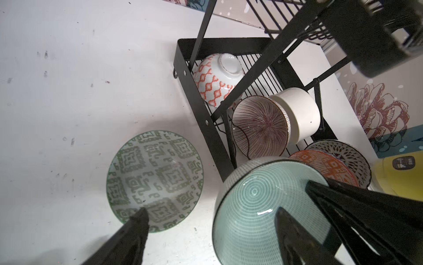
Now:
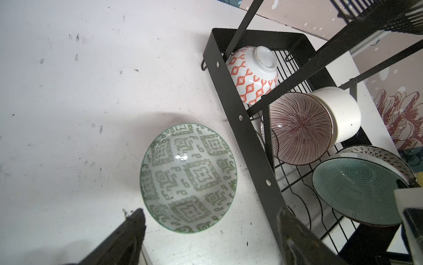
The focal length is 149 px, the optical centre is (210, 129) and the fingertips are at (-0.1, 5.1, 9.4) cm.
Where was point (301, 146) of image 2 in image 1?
[268, 144]
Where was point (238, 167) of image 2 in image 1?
[209, 167]
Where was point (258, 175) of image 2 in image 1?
[225, 174]
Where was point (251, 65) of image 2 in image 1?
[216, 72]
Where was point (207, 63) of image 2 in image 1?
[177, 71]
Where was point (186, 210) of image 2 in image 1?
[157, 211]
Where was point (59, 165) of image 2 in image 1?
[31, 179]
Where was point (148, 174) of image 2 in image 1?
[116, 181]
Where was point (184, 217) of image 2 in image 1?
[155, 218]
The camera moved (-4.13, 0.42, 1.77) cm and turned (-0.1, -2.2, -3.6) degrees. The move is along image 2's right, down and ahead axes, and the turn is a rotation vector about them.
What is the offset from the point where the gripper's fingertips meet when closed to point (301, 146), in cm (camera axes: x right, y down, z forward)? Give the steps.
Match in image 1: (268, 144)
Lens distortion: small
Without the rotation = (268, 144) rotated by (0.1, 2.2, 3.6) degrees = (274, 148)
Parallax in x = 274 − 301 = -27 px
Pixels from centre = 274 − 210 = 64 px
Depth = (focal length × move right − pixels from centre × move ahead) ÷ parallax = (149 × (-4.13) − 64 × 1.77) ÷ (-27) = (-615.37 − 113.28) ÷ (-27) = -728.65 ÷ (-27) = 27.0 cm
Right of the camera ≈ 16.4 cm
Down from the camera ≈ 2.9 cm
From the fingertips = (right, down, depth) − fingertips = (16.4, 2.9, 27.0) − (-0.1, 5.1, 9.4) = (16.5, -2.2, 17.6) cm
Between the fingers? no
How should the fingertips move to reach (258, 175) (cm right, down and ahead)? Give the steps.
Match in image 1: (225, 174)
Lens distortion: small
Without the rotation = (225, 174) rotated by (0.1, 2.2, 3.6) degrees = (228, 175)
Parallax in x = 228 − 258 = -30 px
Pixels from centre = 228 − 210 = 18 px
Depth = (focal length × move right − pixels from centre × move ahead) ÷ parallax = (149 × (-4.13) − 18 × 1.77) ÷ (-30) = (-615.37 − 31.86) ÷ (-30) = -647.23 ÷ (-30) = 21.6 cm
Right of the camera ≈ 6.9 cm
Down from the camera ≈ 6.3 cm
From the fingertips = (right, down, depth) − fingertips = (6.9, 6.3, 21.6) − (-0.1, 5.1, 9.4) = (7.0, 1.2, 12.2) cm
Between the fingers? no
